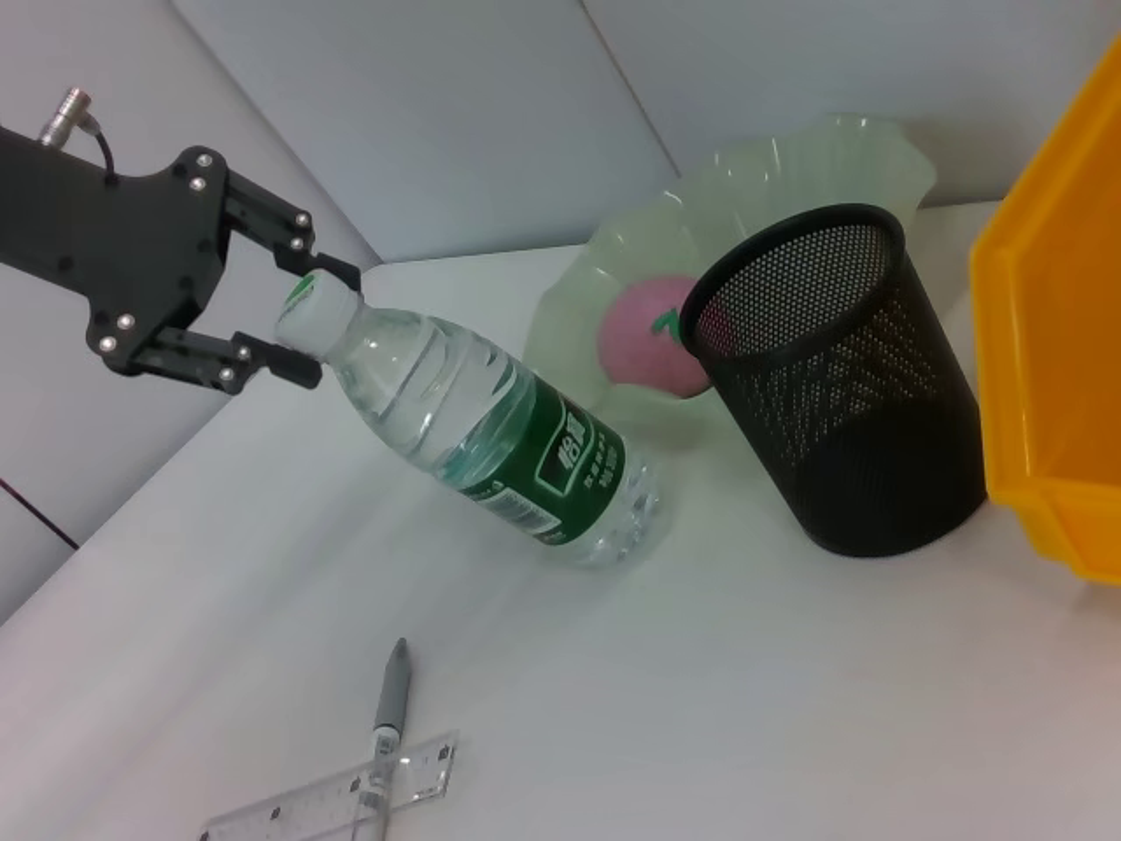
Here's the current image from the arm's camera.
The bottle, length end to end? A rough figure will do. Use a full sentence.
The physical length of the bottle comes to roughly 18cm.
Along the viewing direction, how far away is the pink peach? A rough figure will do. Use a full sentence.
Measured from the camera, the pink peach is 51cm away.
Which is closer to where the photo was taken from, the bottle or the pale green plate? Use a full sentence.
Checking the bottle against the pale green plate, the one with less depth is the bottle.
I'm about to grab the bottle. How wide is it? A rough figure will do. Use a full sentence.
To fit around the bottle, the fingers should spread 6cm.
